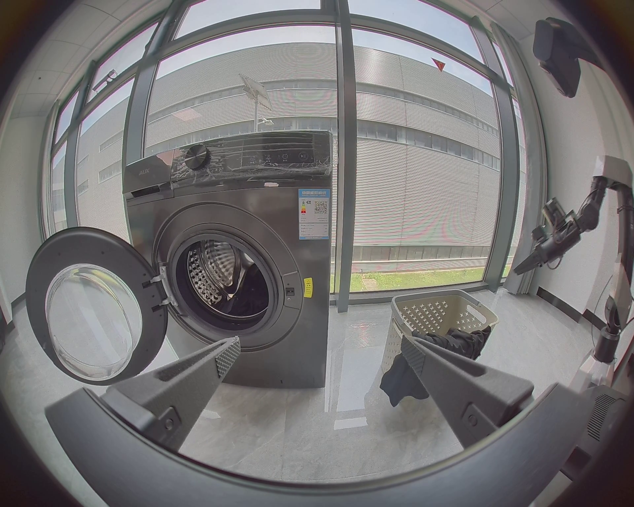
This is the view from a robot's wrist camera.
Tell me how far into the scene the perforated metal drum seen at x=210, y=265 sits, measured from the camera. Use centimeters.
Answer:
60.9
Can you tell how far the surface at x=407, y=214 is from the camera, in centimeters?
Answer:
101.8
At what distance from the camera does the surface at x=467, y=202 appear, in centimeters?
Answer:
100.9
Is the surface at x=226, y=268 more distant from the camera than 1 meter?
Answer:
No
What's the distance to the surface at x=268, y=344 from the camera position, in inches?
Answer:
18.8
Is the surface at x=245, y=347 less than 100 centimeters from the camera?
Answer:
Yes
